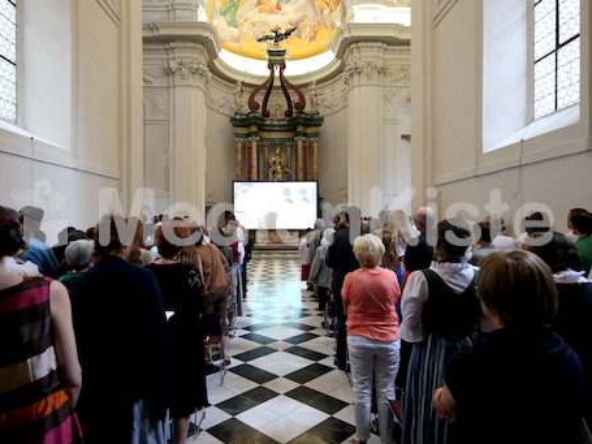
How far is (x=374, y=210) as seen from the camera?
530 inches

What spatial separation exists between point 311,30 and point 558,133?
1521 cm

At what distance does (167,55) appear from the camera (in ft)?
42.7

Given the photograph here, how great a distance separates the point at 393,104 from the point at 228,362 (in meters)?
11.8

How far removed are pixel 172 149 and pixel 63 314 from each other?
12105 millimetres

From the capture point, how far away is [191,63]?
42.5 feet

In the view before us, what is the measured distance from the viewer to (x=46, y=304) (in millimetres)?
1394

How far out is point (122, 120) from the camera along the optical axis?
23.5ft

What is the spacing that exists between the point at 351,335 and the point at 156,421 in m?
1.41

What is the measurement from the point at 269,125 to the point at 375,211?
681 cm

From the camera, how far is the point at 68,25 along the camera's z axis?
5359 millimetres

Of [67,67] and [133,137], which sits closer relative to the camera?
[67,67]

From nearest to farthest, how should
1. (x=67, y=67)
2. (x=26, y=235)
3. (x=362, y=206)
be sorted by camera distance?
(x=26, y=235)
(x=67, y=67)
(x=362, y=206)

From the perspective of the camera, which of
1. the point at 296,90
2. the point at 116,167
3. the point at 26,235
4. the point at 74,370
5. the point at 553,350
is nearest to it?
the point at 553,350

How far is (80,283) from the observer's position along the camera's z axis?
1.84m

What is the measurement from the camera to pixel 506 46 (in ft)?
18.9

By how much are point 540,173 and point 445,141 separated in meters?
2.47

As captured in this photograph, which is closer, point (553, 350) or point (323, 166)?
point (553, 350)

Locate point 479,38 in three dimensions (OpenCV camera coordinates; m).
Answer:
(2.65, -2.66, 5.82)

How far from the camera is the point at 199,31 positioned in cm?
1278

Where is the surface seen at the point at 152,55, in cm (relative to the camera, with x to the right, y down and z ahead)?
(-478, -555, 1296)

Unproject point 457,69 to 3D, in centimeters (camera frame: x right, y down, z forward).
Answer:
(263, -249, 655)

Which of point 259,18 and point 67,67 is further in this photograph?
point 259,18
